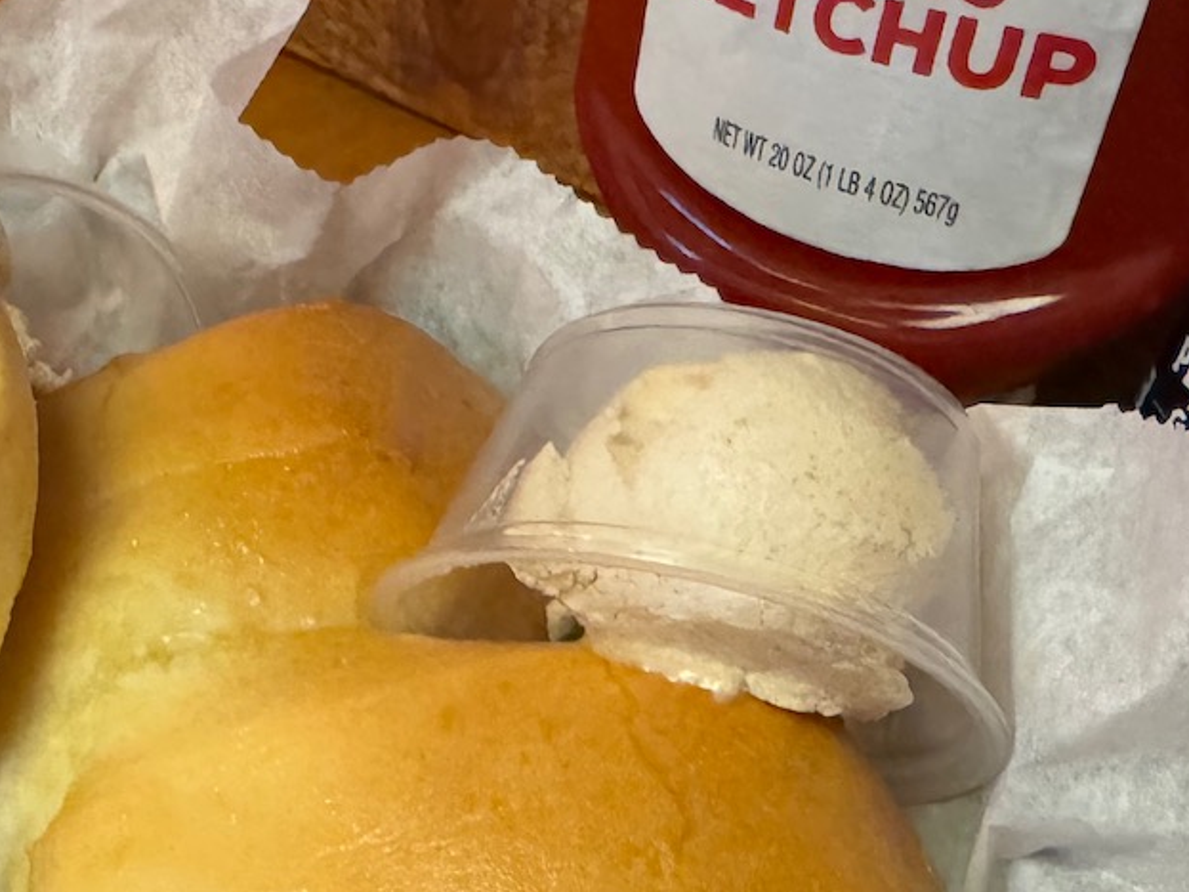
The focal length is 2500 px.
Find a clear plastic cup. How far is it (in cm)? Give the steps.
Pixel: (733, 528)
Edge pixels: (487, 447), (974, 614)
Span in the image = sqrt((974 - 487)^2 + (614 - 447)^2) = 515 px
Actual span: about 5.6 cm
Distance = focal length * actual span / span in the image = 2500 * 5.6 / 515 = 27.2 cm
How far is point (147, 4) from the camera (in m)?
0.347
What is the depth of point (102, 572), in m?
0.291
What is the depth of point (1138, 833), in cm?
26.7
